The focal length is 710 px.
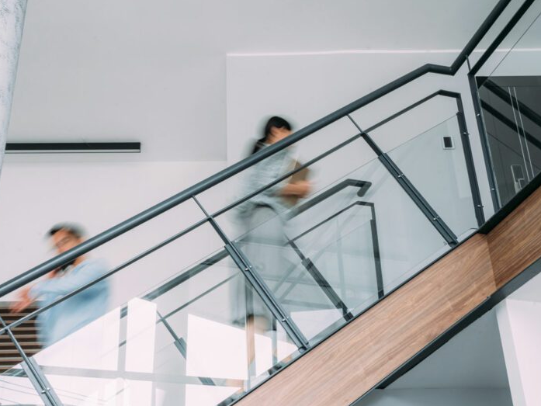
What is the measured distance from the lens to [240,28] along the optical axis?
17.6 ft

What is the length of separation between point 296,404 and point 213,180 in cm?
111

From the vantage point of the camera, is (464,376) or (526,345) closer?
(526,345)

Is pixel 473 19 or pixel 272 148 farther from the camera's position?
pixel 473 19

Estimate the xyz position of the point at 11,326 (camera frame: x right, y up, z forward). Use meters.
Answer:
(-1.04, -0.50, 2.79)

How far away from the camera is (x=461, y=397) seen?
4649 millimetres

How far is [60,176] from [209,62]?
2.06 m

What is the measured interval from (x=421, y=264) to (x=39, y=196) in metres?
4.31

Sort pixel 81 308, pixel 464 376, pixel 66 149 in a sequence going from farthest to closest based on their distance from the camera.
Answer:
1. pixel 66 149
2. pixel 464 376
3. pixel 81 308

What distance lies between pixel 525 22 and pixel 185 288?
8.03 ft

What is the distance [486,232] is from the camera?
11.9ft

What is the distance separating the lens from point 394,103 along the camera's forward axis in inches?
218

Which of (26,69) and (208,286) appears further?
(26,69)

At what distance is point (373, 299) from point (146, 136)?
12.3 feet

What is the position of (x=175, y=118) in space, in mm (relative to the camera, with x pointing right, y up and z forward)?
(-848, 751, 6260)

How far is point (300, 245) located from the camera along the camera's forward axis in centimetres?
335

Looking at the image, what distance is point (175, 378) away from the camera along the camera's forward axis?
2.91m

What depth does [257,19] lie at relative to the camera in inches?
209

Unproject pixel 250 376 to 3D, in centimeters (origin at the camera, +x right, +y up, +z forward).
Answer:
(-9, -74, 302)

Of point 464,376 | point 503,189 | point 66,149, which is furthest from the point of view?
point 66,149

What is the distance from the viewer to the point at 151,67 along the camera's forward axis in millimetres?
5643

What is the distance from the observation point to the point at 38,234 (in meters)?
6.47

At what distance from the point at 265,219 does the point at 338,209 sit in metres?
0.37
